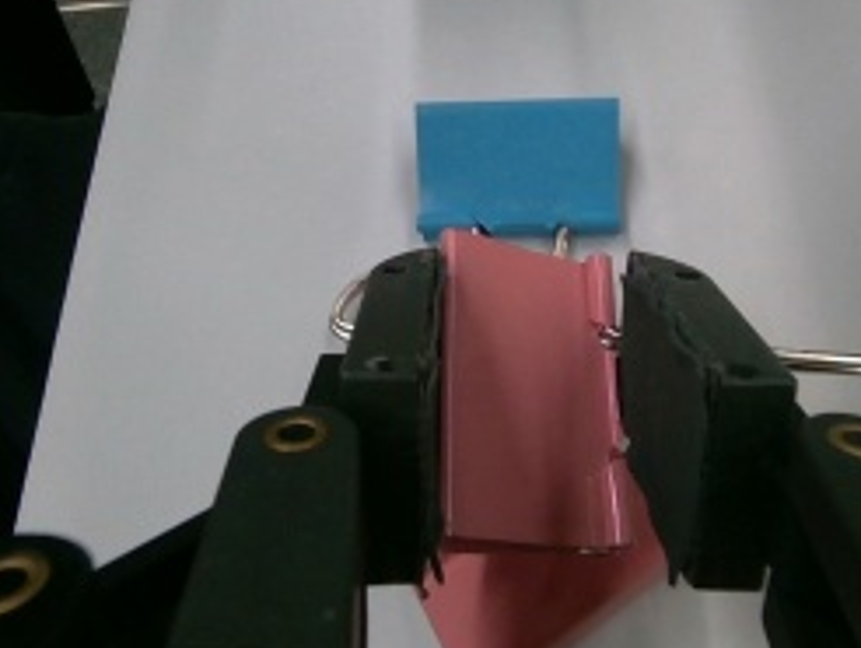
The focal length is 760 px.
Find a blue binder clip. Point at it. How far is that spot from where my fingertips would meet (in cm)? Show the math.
Where the fingertips would meet: at (518, 300), depth ≈ 11.2 cm
Blue binder clip: at (519, 162), depth ≈ 15.4 cm
Forward = object depth − fingertip depth = 15.4 − 11.2 = 4.2 cm
Right of the fingertips ≈ 0.4 cm
Down from the fingertips ≈ -2.5 cm
Total distance = √(forward² + right² + down²) = √(4.2² + 0.4² + (-2.5)²) = 4.9 cm
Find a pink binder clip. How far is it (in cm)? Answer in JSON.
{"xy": [523, 397], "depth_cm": 9.6}
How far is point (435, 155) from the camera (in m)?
0.15
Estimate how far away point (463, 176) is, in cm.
15.6
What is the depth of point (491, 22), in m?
0.19
